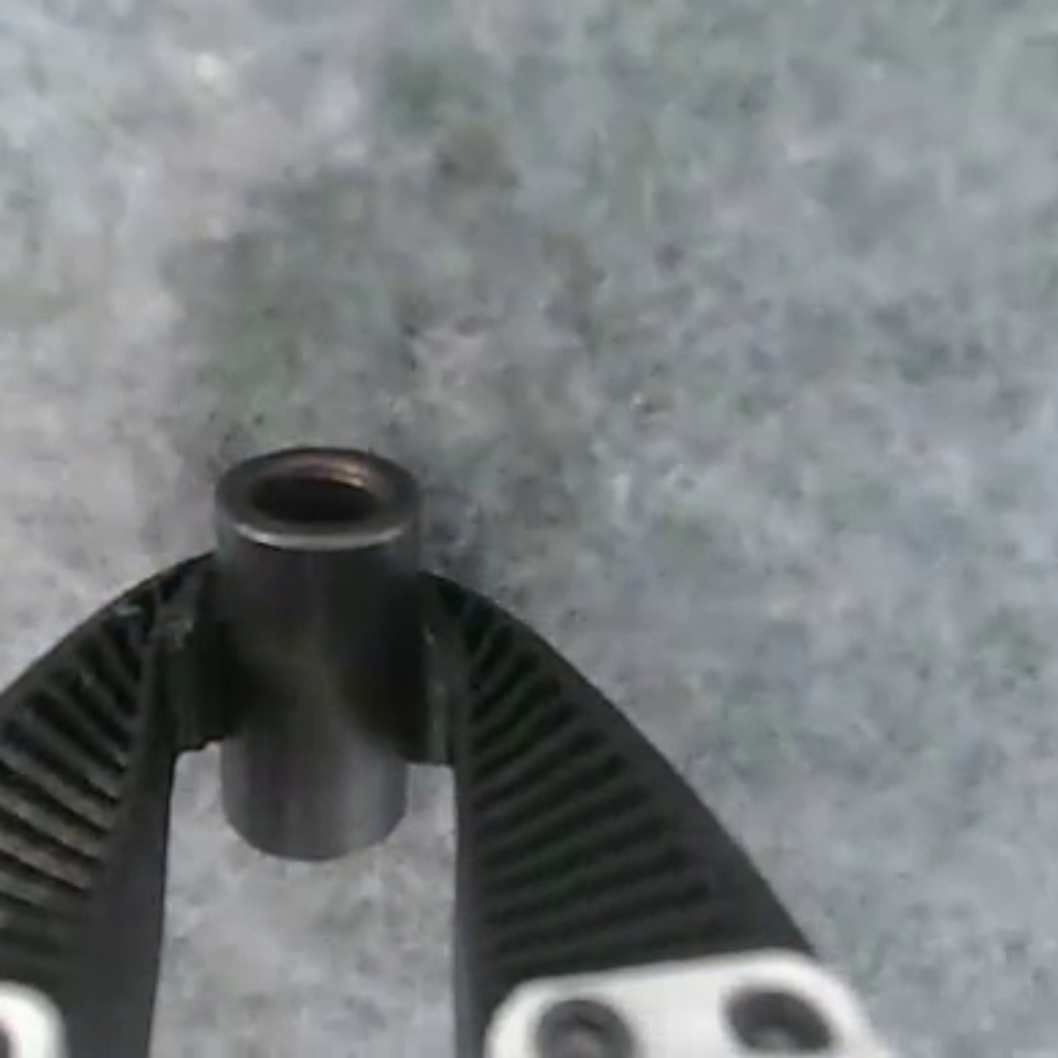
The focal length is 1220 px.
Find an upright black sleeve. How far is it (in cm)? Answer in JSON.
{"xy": [317, 707], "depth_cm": 10.9}
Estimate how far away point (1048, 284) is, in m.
0.116
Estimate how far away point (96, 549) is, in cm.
12.1
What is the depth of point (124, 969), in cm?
8.7
